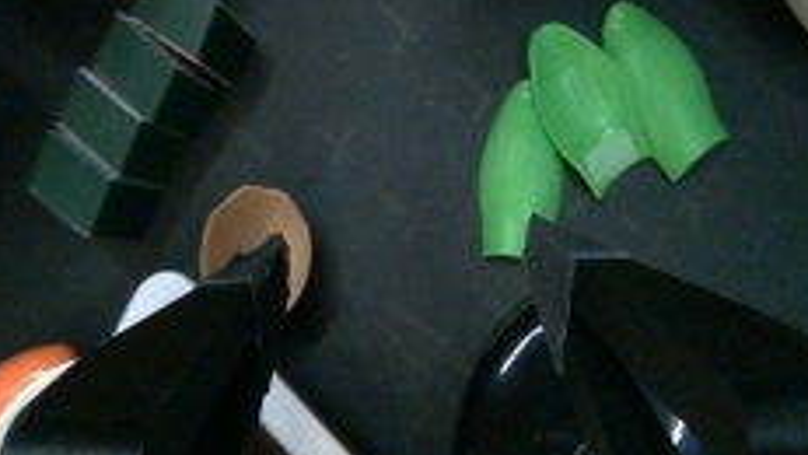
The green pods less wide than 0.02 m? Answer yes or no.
No

